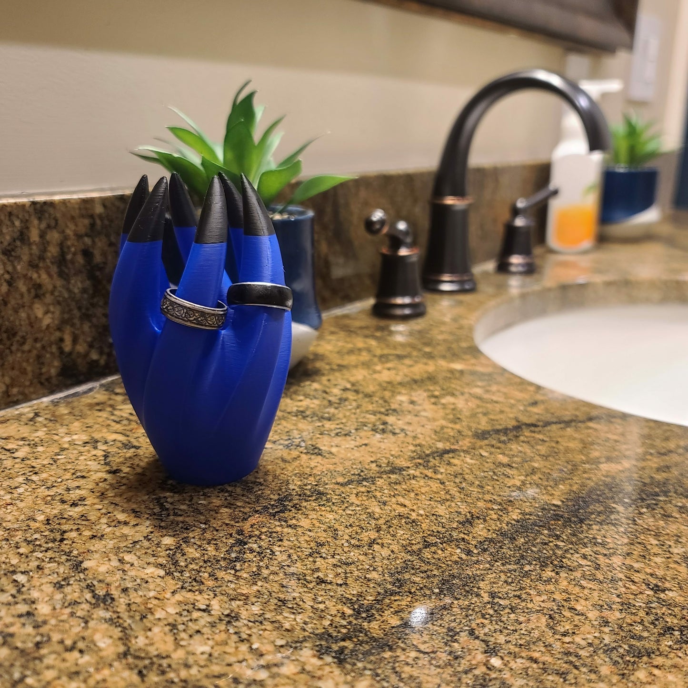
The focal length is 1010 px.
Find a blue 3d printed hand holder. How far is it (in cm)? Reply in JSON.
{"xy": [203, 326], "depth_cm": 36.5}
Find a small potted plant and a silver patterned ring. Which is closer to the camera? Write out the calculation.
Small potted plant: pixel (270, 188), depth ~ 47.2 cm
Silver patterned ring: pixel (192, 312), depth ~ 36.4 cm
Depths: 36.4 < 47.2
Answer: silver patterned ring
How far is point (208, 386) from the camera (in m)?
0.38
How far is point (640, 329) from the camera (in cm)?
74.5
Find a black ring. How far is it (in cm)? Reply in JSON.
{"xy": [261, 294], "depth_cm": 37.3}
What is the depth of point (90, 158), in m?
0.50
